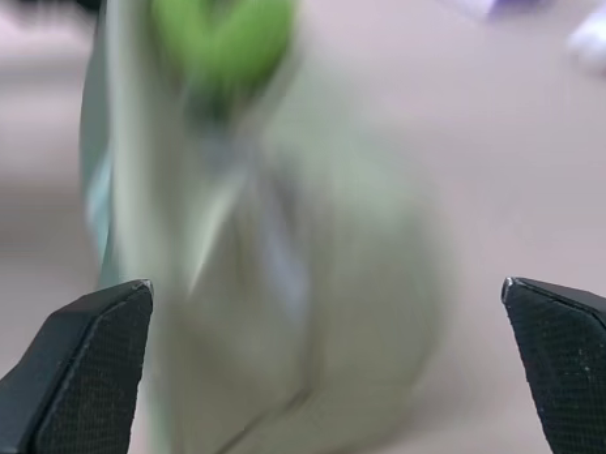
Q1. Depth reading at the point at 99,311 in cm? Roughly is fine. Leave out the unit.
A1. 8

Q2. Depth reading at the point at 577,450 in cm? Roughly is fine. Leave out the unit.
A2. 8

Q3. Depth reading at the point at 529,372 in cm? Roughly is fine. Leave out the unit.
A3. 10

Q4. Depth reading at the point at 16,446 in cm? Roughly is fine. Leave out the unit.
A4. 5

